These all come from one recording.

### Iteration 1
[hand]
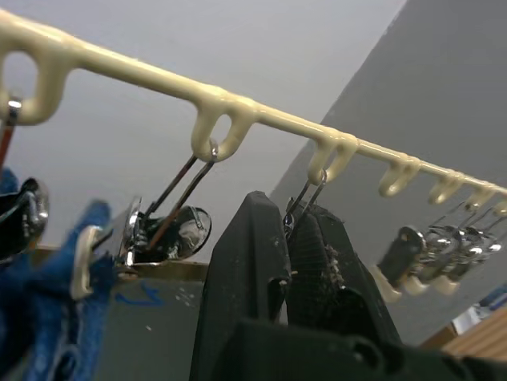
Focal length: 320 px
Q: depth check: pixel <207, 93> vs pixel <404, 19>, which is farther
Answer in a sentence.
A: Pixel <404, 19> is farther.
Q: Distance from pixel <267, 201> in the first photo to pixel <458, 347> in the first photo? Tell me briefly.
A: 20.3 inches or so.

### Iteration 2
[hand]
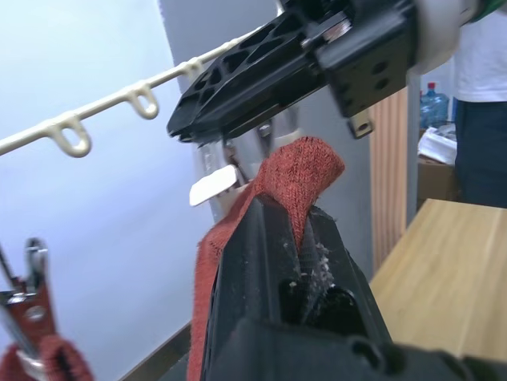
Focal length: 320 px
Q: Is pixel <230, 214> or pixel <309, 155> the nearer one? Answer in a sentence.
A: Pixel <309, 155> sits closer.
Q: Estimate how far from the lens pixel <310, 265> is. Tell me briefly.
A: Approximately 2.7 inches.
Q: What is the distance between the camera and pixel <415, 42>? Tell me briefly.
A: 4.2 inches or so.
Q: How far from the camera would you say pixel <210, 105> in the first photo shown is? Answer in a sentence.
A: Pixel <210, 105> in the first photo shown sits about 3.2 inches away.
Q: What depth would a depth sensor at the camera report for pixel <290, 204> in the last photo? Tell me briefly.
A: Depth: 3.1 inches.
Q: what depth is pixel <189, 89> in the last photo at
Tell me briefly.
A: 5.2 inches from the camera.
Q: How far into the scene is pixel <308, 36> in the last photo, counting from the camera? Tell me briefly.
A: Estimated at 4.0 inches.
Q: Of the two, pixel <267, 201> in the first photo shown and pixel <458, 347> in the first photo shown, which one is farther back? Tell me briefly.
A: Probably pixel <458, 347> in the first photo shown.
